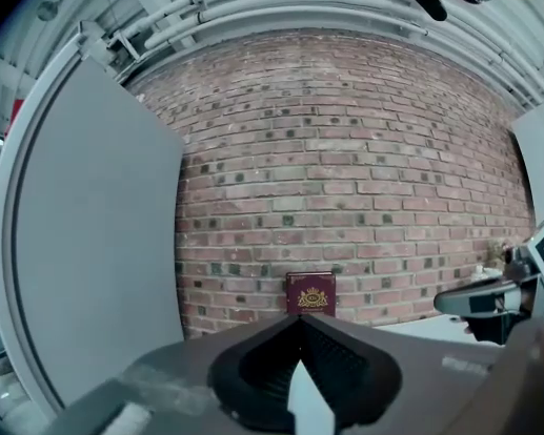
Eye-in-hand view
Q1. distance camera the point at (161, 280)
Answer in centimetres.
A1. 46.6cm

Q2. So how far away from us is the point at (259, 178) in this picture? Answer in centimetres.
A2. 59.4cm

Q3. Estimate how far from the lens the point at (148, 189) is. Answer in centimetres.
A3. 45.1cm

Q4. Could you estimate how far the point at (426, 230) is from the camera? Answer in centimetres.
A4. 43.5cm

